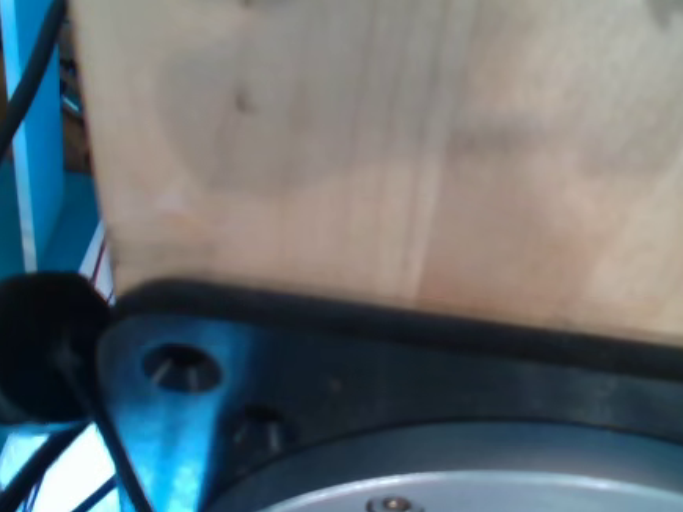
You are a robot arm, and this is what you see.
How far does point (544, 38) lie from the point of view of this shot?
roughly 9.6 centimetres
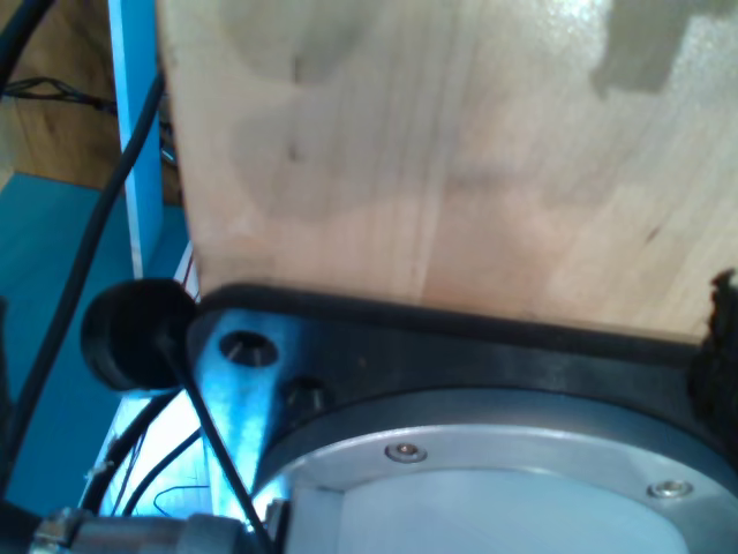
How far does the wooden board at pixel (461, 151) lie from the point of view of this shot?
roughly 10.2 centimetres
